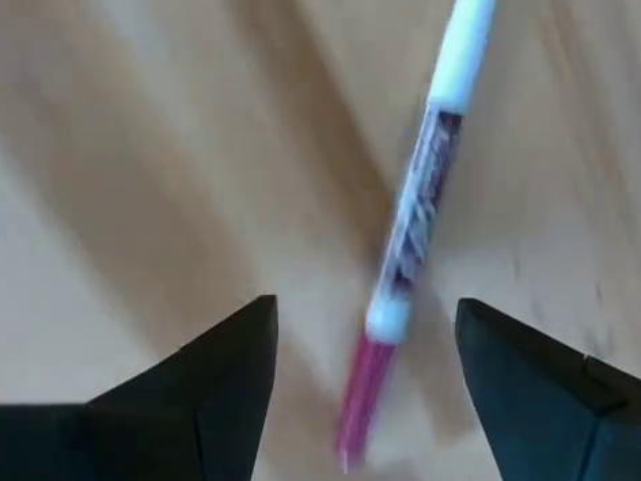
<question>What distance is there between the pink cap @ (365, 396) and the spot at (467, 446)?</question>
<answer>Roughly 4.1cm</answer>
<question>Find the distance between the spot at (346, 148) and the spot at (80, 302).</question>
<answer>Roughly 8.9cm</answer>
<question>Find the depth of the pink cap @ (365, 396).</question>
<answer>Roughly 13.4cm</answer>
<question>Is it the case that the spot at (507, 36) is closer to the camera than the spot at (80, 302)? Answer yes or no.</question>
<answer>Yes</answer>
